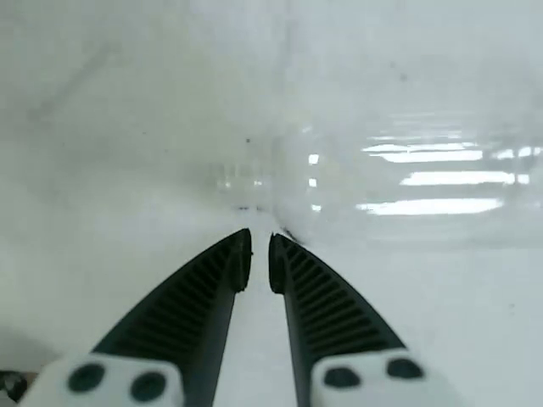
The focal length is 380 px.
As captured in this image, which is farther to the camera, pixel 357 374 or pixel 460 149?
pixel 460 149

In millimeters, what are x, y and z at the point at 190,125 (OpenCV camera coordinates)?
(-31, -28, 137)

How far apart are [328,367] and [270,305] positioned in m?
0.09

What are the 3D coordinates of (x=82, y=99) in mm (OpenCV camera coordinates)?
(-68, -36, 133)

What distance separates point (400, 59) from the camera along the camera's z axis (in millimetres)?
128

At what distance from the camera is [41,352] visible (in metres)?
0.17

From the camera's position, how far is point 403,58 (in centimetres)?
12.8

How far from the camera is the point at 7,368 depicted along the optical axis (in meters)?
0.18

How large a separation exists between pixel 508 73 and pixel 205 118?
104 millimetres

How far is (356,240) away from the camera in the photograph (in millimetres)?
154

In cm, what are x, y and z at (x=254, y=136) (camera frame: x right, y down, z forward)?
(-0.9, -2.5, 13.8)

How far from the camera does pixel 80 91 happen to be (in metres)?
0.13

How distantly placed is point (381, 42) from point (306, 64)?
25mm

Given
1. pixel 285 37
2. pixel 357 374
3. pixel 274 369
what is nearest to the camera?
pixel 357 374

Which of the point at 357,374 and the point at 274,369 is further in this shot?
the point at 274,369

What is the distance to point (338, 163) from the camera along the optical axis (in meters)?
0.14

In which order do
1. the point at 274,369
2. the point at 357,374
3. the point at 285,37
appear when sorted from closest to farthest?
the point at 357,374, the point at 285,37, the point at 274,369

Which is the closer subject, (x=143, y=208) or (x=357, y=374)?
(x=357, y=374)

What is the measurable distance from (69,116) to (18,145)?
0.075 feet

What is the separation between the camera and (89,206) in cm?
14.8

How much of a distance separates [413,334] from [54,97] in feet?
0.56

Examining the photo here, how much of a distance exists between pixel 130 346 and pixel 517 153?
0.14 m

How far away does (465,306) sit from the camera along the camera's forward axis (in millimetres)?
164
